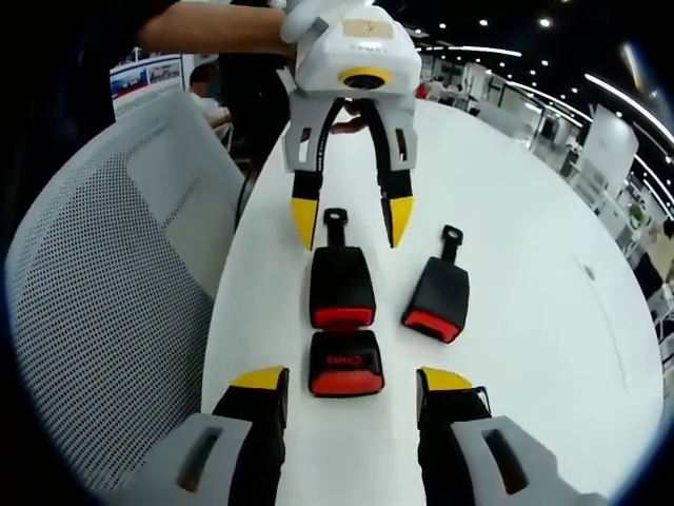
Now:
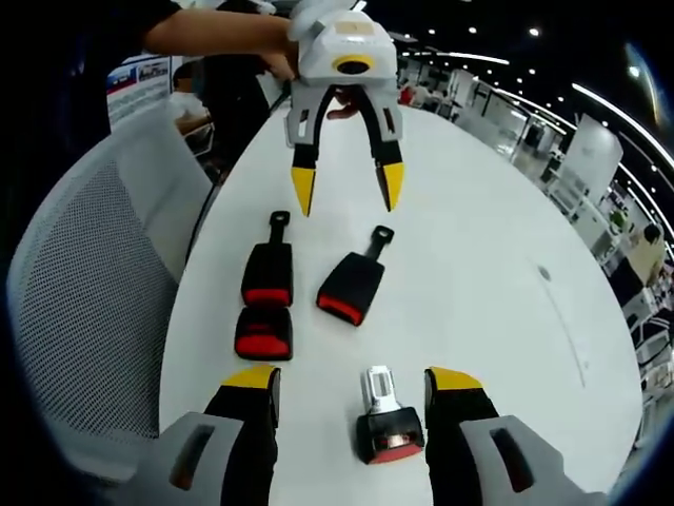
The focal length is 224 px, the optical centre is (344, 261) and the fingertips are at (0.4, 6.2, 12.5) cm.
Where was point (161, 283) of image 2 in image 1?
[190, 288]
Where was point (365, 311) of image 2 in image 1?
[462, 327]
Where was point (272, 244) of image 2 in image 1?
[333, 247]
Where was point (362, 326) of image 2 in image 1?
[454, 343]
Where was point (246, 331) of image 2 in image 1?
[328, 365]
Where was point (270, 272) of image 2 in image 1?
[342, 286]
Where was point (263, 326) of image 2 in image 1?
[350, 357]
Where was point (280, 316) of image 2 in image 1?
[365, 342]
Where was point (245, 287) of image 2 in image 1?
[314, 304]
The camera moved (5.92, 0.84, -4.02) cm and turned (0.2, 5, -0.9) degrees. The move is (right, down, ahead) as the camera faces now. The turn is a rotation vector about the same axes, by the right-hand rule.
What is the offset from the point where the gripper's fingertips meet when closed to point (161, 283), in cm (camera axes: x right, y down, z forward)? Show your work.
Match in image 1: (190, 288)
Lens distortion: too large to triangulate
Estimated depth: about 21.6 cm
Right of the camera: about -23.6 cm
Down from the camera: about 2.7 cm
Offset = (right, down, depth) - fingertips = (-23.6, 2.7, 21.6) - (0.4, 6.2, 12.5) = (-24.0, -3.5, 9.1) cm
If I closed now, would that point be between the fingertips? no
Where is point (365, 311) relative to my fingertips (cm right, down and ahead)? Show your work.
Match in image 1: (462, 327)
Lens distortion: too large to triangulate
Estimated depth: about 20.7 cm
Right of the camera = (x - centre x) * depth / focal length = (365 - 344) * 20.7 / 224 = 1.9 cm
Down from the camera = (y - centre y) * depth / focal length = (311 - 261) * 20.7 / 224 = 4.6 cm
Offset = (right, down, depth) - fingertips = (1.9, 4.6, 20.7) - (0.4, 6.2, 12.5) = (1.5, -1.6, 8.2) cm
If I closed now, would that point be between the fingertips? no
